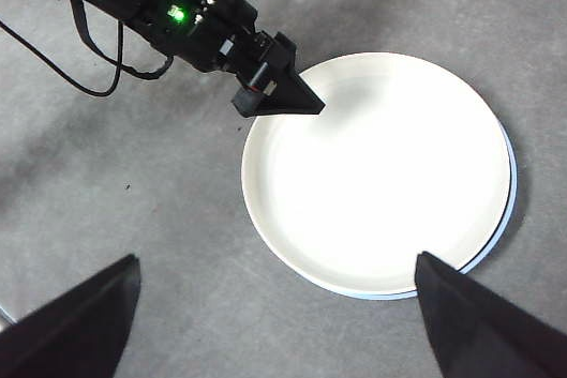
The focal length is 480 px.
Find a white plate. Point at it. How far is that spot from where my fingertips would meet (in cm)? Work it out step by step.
Where the fingertips would meet: pixel (281, 268), depth ~ 12.3 cm
White plate: pixel (403, 170), depth ~ 39.3 cm
Forward = object depth - fingertip depth = 39.3 - 12.3 = 27.0 cm
Right of the fingertips ~ 10.1 cm
Down from the fingertips ~ -1.5 cm
Distance = sqrt(forward**2 + right**2 + down**2) = sqrt(27.0**2 + 10.1**2 + (-1.5)**2) = 28.9 cm
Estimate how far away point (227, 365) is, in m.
0.364
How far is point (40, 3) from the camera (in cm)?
64.6
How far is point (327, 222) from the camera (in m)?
0.390
